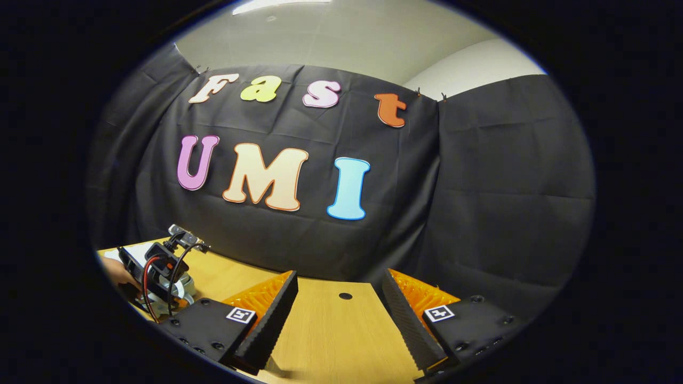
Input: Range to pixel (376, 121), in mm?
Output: Approximately 805 millimeters
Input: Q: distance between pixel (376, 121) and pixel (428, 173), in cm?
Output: Approximately 42.1 centimeters
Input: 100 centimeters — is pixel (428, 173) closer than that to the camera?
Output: Yes
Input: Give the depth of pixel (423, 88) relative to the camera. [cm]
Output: Approximately 133.5 centimeters
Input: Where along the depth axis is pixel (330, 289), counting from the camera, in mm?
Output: Approximately 616 millimeters
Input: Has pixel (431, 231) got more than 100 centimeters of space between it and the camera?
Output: No
